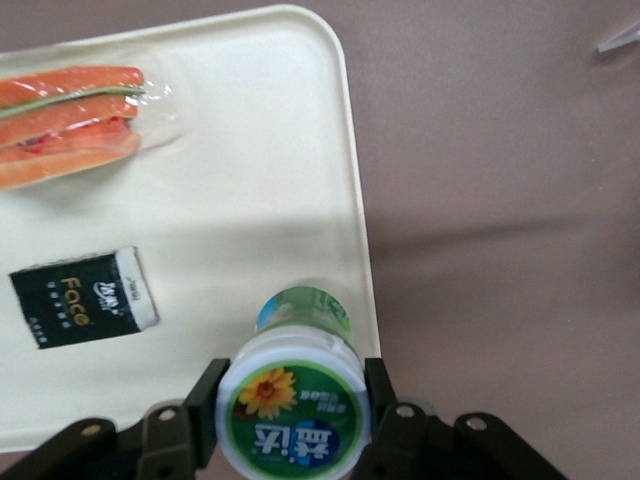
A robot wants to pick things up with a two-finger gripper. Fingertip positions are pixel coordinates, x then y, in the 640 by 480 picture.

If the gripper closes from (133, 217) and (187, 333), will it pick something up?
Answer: No

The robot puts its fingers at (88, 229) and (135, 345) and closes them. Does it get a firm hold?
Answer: Yes

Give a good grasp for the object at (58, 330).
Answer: [[75, 239], [110, 343]]

